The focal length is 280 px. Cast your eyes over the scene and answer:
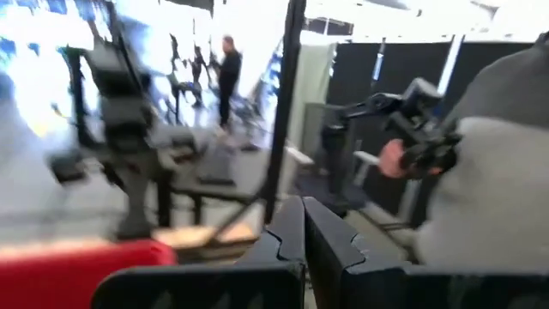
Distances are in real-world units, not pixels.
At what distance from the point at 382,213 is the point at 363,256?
3206mm

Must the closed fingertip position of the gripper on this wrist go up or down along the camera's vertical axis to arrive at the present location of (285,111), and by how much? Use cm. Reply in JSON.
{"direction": "up", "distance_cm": 13.8}

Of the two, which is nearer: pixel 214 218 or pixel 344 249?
pixel 344 249

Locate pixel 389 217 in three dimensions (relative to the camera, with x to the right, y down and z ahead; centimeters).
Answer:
(118.4, 63.2, 292.4)

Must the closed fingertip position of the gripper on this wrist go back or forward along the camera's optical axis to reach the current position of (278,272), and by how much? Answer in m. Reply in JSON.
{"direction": "back", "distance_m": 0.074}

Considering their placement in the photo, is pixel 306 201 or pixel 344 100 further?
pixel 344 100

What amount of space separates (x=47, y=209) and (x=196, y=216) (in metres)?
1.554

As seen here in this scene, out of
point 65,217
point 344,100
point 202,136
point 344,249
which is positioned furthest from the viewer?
point 344,100

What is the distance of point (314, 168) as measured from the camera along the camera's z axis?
235.4cm

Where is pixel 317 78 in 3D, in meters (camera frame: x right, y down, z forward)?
(0.557, -1.074, 3.771)

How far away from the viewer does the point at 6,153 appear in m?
3.056

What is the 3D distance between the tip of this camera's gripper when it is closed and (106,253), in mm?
516

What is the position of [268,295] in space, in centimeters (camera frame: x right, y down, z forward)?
(-0.1, 1.8, 3.6)

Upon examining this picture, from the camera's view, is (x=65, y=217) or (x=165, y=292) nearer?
(x=165, y=292)

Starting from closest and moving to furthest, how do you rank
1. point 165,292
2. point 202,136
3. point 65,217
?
point 165,292, point 202,136, point 65,217

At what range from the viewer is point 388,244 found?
2495 mm

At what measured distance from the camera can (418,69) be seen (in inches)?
101.56

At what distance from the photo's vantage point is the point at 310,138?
228.4 cm

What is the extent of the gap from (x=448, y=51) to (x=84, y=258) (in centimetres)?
277.3

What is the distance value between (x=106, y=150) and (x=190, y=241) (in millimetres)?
493

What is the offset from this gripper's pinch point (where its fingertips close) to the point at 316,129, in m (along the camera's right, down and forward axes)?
(0.311, -0.252, 2.164)

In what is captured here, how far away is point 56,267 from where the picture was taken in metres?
0.467

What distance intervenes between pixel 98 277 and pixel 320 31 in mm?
3942

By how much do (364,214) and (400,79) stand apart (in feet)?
4.676

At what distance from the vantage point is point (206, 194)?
1.068 metres

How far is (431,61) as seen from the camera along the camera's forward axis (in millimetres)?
2463

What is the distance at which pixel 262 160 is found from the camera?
4.681 ft
